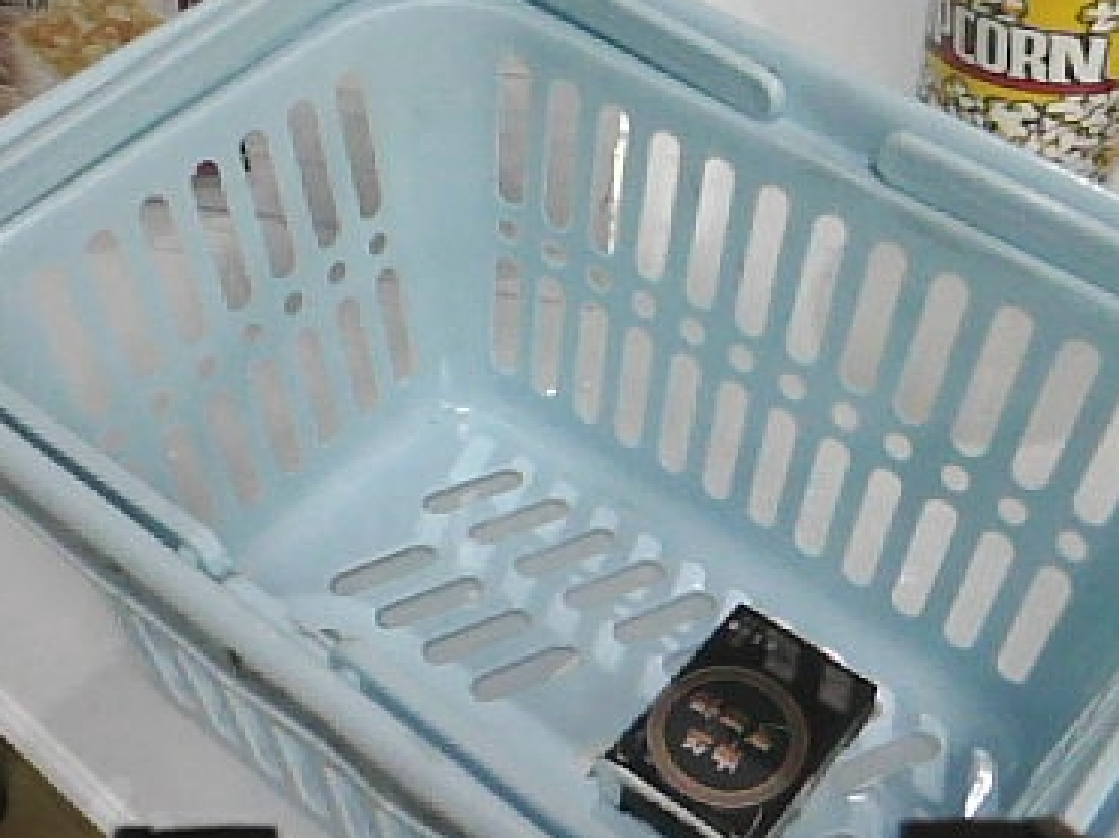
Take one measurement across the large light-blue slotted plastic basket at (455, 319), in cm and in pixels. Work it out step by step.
Actual size ≈ 26.1 cm
Opposite edges: (297, 804), (865, 89)
Size in the image = √((865 - 297)² + (804 - 89)²) = 913 px
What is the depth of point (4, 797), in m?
1.293
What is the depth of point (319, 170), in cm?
47.0
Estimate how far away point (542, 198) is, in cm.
47.8
